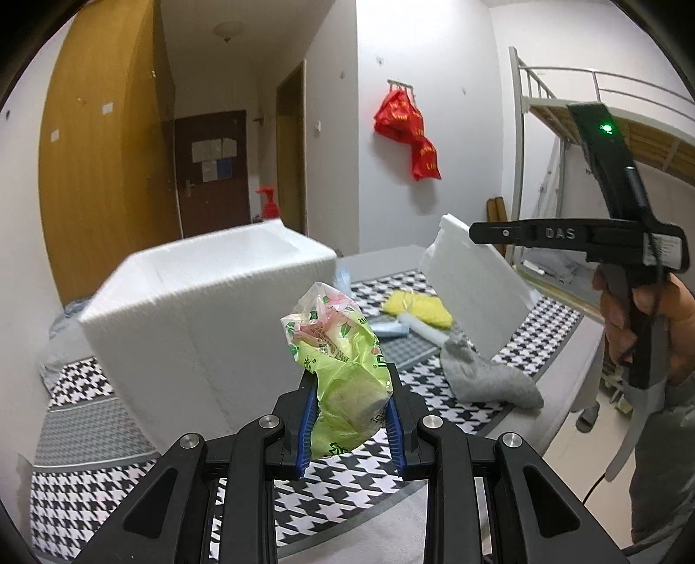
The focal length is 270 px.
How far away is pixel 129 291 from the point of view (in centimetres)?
16.0

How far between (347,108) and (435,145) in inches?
25.89

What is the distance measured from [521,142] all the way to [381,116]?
2.570 feet

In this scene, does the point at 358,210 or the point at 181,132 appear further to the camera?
the point at 181,132

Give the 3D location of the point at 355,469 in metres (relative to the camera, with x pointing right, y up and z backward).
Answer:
(0.005, -0.140, -0.192)

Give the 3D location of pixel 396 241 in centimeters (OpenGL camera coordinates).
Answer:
(30.5, 39.8, -169.9)

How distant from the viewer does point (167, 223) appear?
82.99 inches

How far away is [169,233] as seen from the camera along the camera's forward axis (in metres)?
2.173

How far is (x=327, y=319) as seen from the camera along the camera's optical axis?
4.63 inches

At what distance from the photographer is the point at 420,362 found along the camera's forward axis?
0.316 meters

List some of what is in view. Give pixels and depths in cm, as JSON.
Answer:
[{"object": "grey sock", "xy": [486, 377], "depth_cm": 26.1}]

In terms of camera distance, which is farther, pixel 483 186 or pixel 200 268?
pixel 483 186

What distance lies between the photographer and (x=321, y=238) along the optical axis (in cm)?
201.6

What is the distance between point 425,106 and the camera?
1375 mm

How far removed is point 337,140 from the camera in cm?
147.3

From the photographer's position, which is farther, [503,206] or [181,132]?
[181,132]

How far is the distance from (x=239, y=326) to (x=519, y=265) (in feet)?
5.495

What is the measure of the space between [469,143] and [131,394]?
2.311 m
